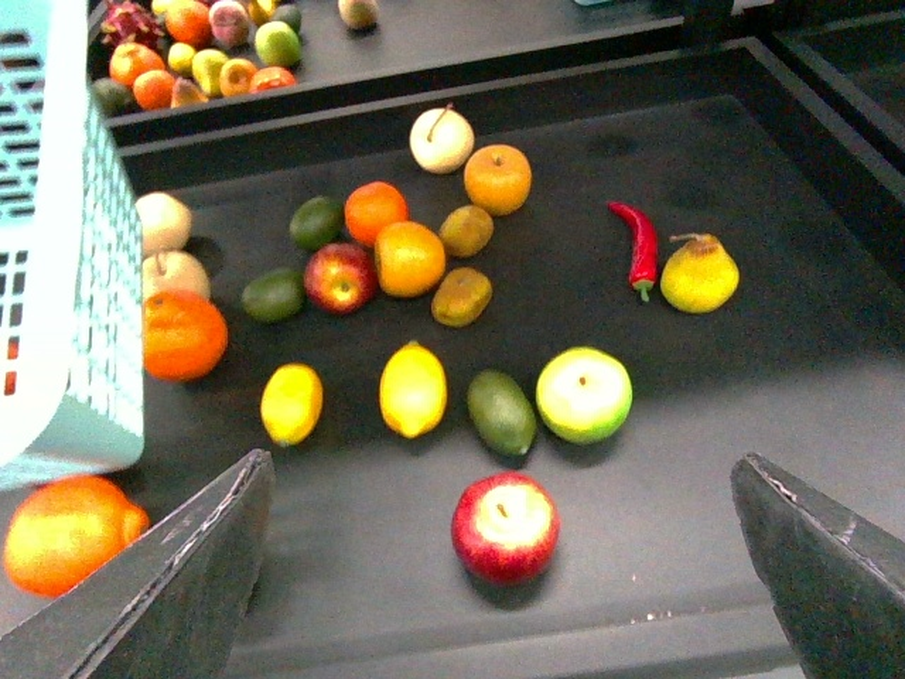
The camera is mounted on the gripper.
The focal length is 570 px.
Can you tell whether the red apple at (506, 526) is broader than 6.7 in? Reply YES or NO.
NO.
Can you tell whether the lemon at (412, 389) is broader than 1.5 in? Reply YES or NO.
YES.
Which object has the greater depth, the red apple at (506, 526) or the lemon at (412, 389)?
It would be the lemon.
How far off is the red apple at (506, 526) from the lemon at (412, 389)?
That's roughly 0.162 m.
